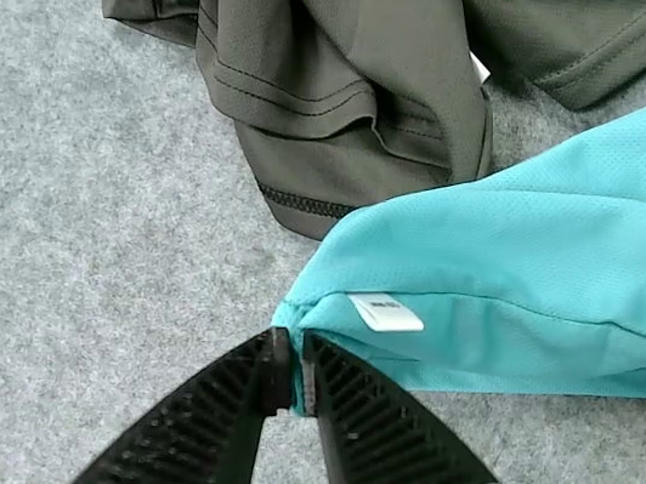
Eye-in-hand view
further back: the spot at <593, 299> or the olive shirt at <352, 79>: The olive shirt at <352, 79>
the olive shirt at <352, 79> → the spot at <40, 231> length: 167 millimeters
range offset the spot at <40, 231> behind the spot at <481, 23>: 61 millimeters
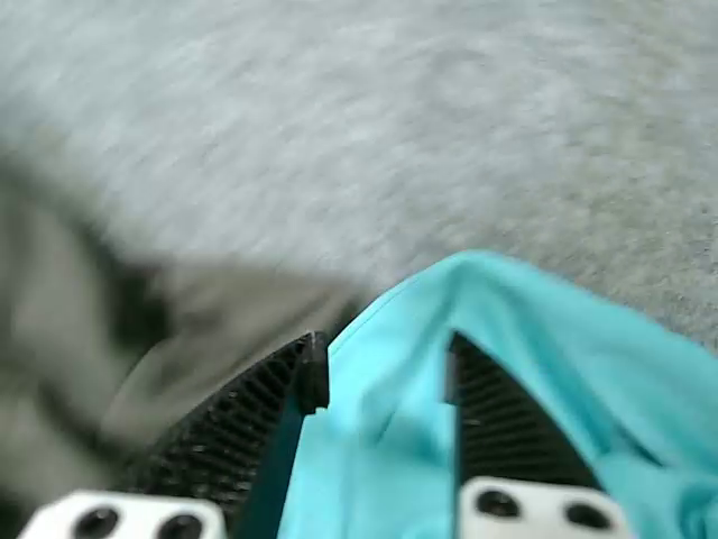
further back: the spot at <453, 245> or the spot at <66, 521>: The spot at <453, 245>
the blurred olive shirt at <102, 326> → the spot at <553, 444> length: 171 millimeters
range offset the spot at <171, 81> behind the spot at <202, 448>: 120 millimeters
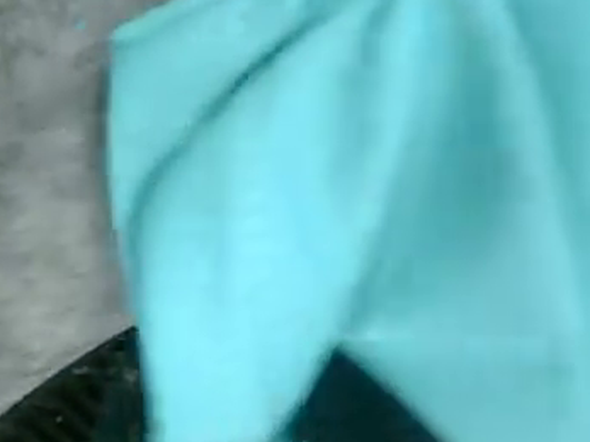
the spot at <374, 374> → the spot at <121, 342> length: 40 millimeters
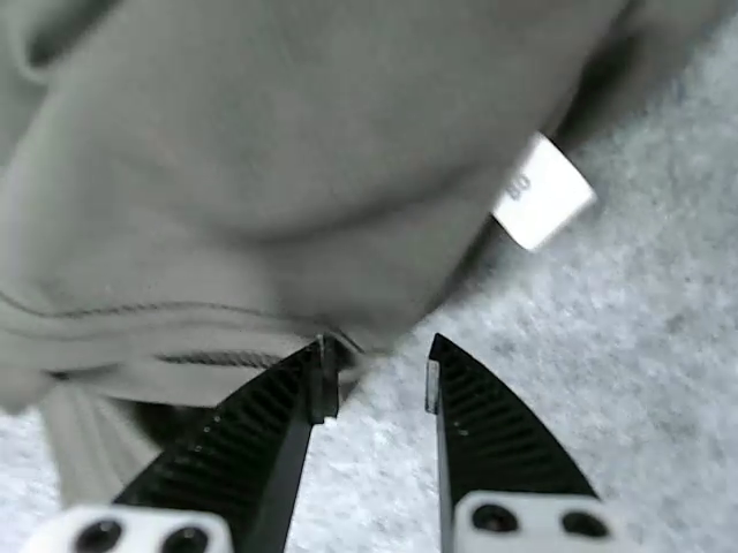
the spot at <477, 335> → the white tag at <542, 190> length: 41 millimeters
